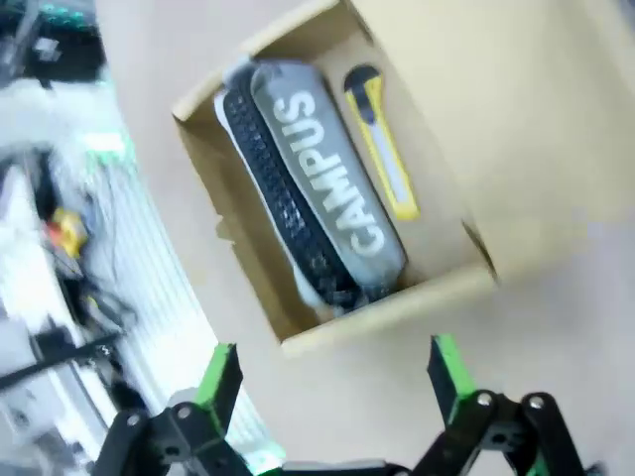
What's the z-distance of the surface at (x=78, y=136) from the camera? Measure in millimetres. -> 529
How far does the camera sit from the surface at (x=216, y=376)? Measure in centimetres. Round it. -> 12
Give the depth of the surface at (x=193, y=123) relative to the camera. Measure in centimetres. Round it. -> 31
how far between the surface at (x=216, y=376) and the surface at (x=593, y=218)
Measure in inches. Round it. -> 9
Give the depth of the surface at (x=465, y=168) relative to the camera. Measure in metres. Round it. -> 0.21
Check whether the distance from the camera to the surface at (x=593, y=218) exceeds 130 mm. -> Yes.
